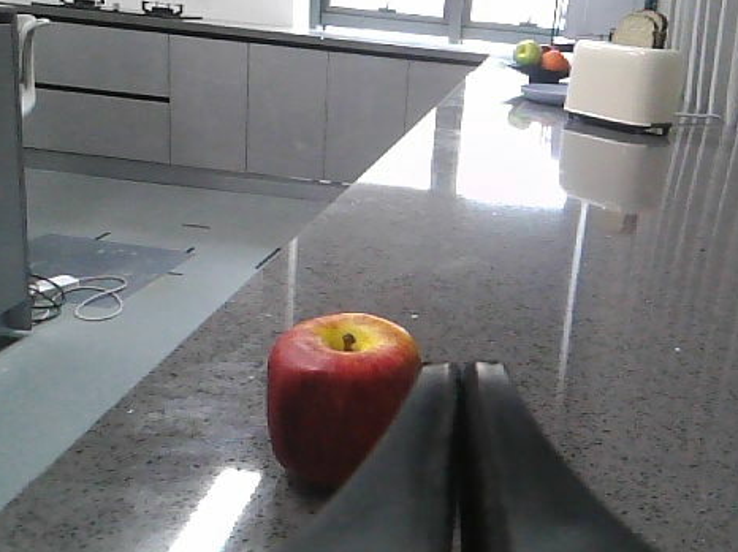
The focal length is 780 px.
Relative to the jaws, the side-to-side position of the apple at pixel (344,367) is 5 cm left.
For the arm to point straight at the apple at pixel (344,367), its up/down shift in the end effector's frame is 10 cm down.
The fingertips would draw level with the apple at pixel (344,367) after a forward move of 17 cm.
